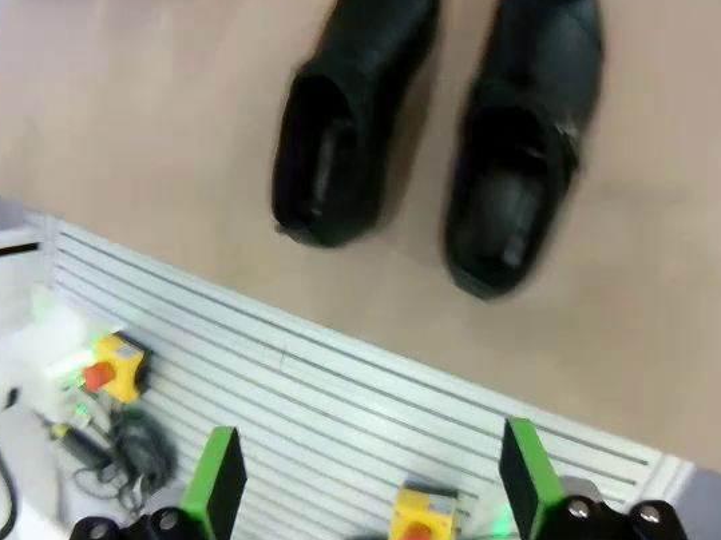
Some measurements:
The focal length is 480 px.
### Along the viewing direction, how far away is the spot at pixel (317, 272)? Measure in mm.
425mm.

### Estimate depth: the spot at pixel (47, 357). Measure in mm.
645mm.

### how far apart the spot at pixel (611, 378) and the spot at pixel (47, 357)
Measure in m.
0.755m.

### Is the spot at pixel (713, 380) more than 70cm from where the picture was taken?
No.

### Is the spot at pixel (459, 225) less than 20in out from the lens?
Yes.

